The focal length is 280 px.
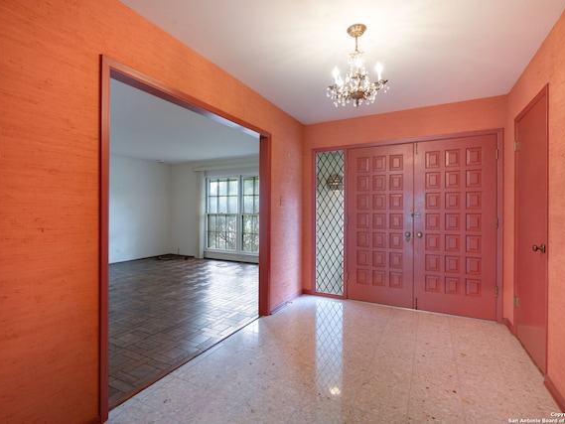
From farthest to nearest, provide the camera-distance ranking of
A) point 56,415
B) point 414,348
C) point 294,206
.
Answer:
point 294,206
point 414,348
point 56,415

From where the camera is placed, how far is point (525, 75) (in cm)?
270

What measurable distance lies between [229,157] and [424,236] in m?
5.01

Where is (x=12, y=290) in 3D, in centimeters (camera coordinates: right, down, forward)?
(-132, 38, 134)

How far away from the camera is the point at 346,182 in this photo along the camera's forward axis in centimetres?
411

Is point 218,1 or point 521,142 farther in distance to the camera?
point 521,142

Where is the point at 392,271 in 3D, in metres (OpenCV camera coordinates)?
(1.49, 0.81, 3.86)

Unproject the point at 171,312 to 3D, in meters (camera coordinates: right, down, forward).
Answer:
(-1.43, 1.28, 3.57)

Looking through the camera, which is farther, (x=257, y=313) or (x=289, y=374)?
(x=257, y=313)

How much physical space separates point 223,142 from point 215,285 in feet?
9.14

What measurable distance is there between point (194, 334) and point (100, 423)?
1276 mm

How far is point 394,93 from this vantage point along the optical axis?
3265 mm

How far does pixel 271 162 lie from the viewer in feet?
11.5

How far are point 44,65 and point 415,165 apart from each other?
375 cm

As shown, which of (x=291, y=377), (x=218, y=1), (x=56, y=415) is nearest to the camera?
(x=56, y=415)

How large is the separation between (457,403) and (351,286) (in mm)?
2188

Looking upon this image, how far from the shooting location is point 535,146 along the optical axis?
2483mm

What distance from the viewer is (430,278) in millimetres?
3671

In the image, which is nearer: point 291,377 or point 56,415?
point 56,415

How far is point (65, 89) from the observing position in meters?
1.53

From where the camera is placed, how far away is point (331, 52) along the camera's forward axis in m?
2.41

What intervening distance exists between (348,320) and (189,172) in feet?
20.2

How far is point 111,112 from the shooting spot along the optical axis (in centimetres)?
381
